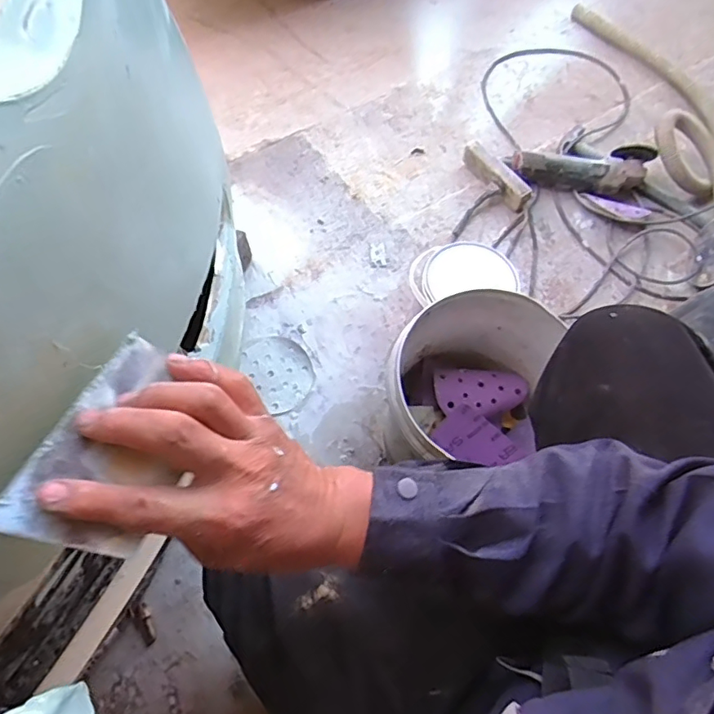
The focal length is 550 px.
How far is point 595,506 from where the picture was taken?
36.4 cm

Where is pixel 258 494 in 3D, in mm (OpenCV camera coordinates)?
(-57, 79, 319)

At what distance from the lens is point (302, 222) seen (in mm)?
1102

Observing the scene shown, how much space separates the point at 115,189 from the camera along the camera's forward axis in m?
0.35

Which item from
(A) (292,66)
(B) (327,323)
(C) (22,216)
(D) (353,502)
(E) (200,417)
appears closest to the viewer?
(C) (22,216)

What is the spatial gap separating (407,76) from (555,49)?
394 millimetres

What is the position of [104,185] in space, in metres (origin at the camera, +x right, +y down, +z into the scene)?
(-0.154, -0.104, 0.337)

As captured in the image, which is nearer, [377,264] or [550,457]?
[550,457]

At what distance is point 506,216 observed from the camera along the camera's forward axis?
3.770 feet

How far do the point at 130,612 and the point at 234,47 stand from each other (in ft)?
4.62

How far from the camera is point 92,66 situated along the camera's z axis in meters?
0.32

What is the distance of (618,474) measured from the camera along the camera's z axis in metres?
0.36

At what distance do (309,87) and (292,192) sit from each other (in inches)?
13.72

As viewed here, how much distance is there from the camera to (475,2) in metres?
1.56

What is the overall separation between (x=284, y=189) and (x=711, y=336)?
807 millimetres

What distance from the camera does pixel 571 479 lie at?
1.236ft

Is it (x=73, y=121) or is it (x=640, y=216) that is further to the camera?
(x=640, y=216)

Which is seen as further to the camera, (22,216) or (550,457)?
(550,457)

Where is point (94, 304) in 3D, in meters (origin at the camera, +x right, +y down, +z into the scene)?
(-0.161, -0.032, 0.340)

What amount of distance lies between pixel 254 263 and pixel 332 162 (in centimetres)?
31.0

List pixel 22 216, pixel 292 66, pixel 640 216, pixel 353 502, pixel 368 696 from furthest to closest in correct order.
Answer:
pixel 292 66 > pixel 640 216 > pixel 368 696 > pixel 353 502 > pixel 22 216

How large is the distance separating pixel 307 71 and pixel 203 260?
1.09 m

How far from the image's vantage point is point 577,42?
1.47 m
